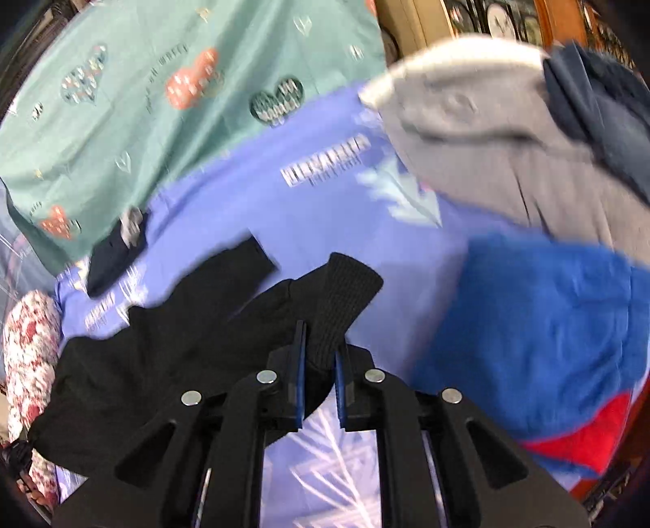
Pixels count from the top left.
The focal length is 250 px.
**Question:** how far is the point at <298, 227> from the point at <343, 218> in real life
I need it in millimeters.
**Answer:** Roughly 64 millimetres

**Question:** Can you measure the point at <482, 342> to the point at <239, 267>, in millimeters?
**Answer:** Roughly 297 millimetres

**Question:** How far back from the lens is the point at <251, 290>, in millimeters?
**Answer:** Roughly 307 millimetres

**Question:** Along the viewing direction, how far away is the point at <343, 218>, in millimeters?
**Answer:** Roughly 336 millimetres

